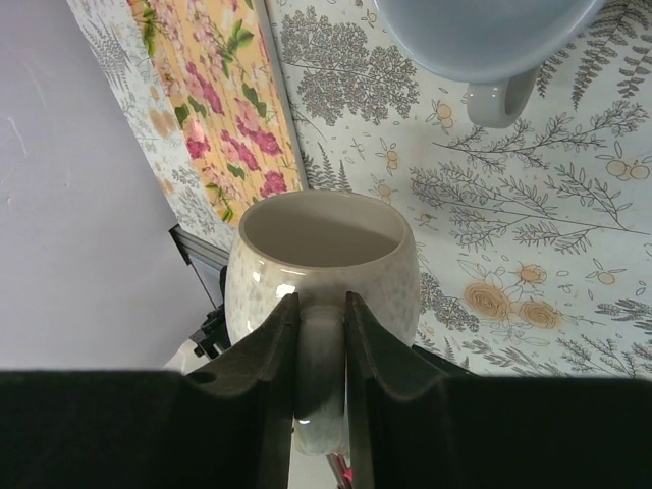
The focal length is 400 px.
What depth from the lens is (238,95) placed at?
1.310 feet

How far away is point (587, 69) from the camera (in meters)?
0.198

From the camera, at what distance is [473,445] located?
3.0 cm

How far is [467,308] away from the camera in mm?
359

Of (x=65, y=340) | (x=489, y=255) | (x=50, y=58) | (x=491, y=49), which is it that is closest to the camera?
(x=491, y=49)

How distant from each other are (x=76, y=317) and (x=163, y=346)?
0.204 m

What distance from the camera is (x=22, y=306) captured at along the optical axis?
0.666 meters

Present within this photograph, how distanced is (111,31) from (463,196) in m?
0.507

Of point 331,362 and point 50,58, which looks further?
point 50,58

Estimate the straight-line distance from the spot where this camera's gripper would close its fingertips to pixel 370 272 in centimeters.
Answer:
2.3

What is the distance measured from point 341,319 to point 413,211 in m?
0.231

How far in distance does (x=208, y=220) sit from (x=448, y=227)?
45.3 cm

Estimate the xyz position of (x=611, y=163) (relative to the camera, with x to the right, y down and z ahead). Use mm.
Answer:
(155, -46, 214)

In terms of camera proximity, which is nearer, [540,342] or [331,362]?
[331,362]

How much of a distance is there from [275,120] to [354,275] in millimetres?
272

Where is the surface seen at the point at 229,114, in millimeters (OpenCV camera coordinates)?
(-104, -145, 430)

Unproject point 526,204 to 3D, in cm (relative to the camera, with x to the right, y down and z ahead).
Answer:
(13.2, -2.9, 26.2)

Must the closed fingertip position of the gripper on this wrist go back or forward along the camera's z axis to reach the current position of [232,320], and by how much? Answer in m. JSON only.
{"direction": "forward", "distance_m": 0.020}

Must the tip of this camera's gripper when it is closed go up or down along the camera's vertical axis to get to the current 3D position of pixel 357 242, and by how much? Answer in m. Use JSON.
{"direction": "up", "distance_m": 0.022}

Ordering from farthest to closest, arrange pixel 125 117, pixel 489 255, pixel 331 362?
pixel 125 117 > pixel 489 255 > pixel 331 362

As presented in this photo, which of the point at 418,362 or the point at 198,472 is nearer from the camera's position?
the point at 198,472

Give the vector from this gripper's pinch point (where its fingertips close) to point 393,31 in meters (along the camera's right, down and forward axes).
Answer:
(0.027, -0.103, 0.004)

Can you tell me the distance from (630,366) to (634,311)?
52 mm

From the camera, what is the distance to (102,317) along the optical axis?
2.523 ft

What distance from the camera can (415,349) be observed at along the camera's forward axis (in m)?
0.455

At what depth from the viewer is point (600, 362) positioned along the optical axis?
0.293m

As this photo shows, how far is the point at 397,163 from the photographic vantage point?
31.8cm
